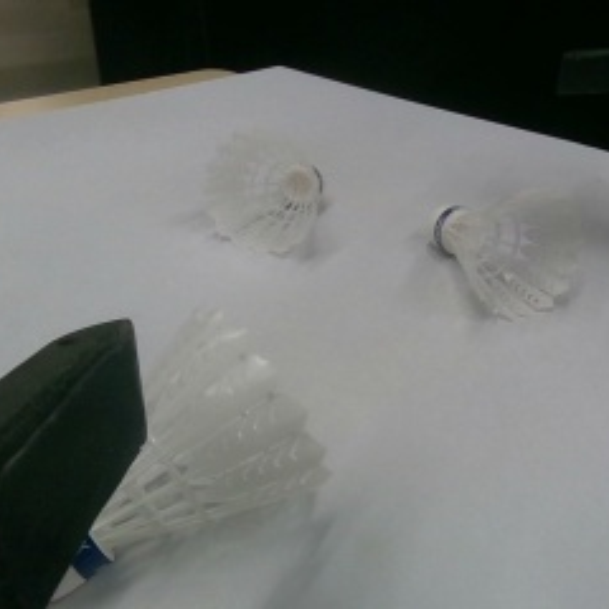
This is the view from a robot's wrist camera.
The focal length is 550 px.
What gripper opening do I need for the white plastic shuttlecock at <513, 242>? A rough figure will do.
6 cm

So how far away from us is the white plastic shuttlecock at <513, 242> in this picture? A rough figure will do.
27 cm

